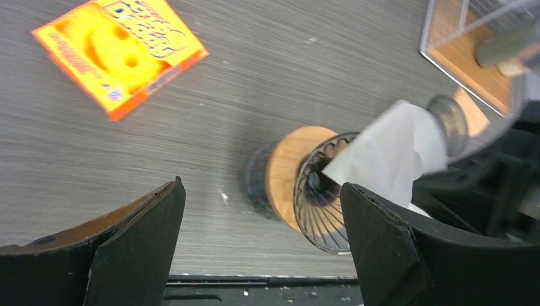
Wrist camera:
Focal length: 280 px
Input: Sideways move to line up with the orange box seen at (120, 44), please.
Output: 159 mm to the left
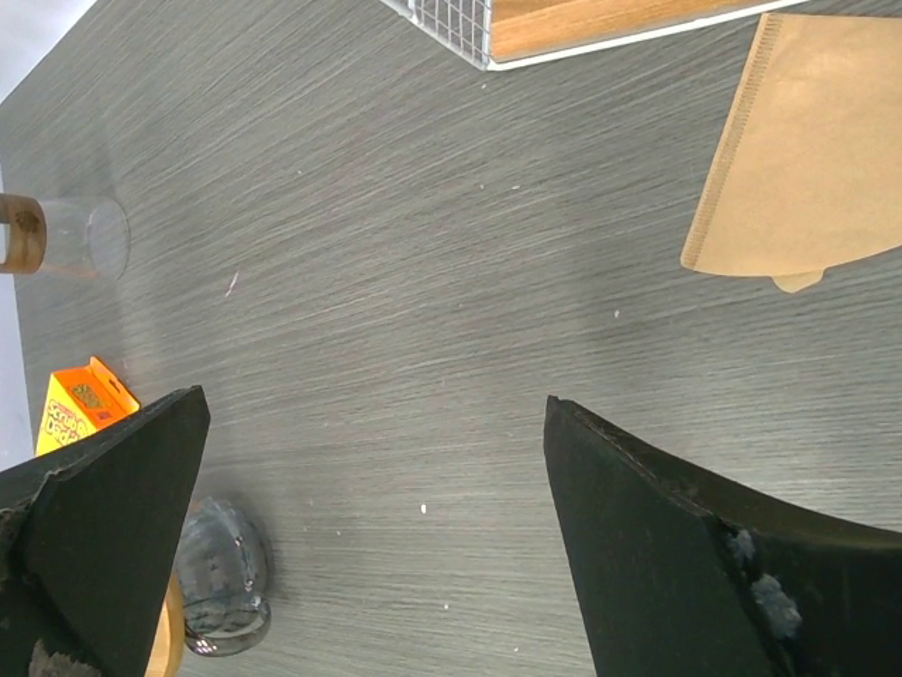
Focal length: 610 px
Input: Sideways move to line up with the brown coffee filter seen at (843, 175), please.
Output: 195 mm to the right
